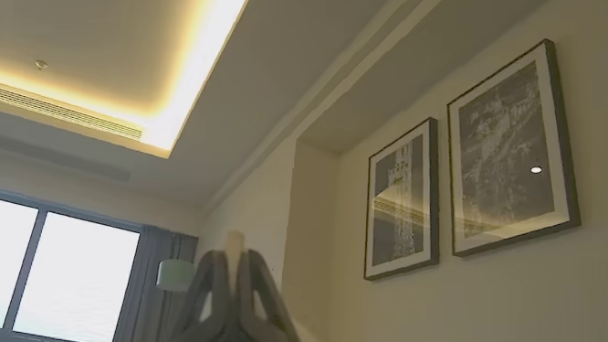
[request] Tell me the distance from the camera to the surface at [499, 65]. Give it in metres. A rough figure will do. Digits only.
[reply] 1.8
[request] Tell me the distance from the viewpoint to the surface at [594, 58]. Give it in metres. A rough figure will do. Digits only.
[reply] 1.4
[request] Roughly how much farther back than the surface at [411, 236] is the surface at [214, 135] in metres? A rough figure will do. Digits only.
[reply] 1.1
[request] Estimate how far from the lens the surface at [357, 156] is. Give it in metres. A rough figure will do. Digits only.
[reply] 2.4
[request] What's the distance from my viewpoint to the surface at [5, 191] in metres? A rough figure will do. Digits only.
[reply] 3.3
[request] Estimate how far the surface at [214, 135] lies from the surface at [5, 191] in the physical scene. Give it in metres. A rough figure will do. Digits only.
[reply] 1.9
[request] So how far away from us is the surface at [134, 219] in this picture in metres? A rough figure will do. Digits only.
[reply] 3.7
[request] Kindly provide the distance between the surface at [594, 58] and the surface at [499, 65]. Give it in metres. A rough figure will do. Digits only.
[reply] 0.4
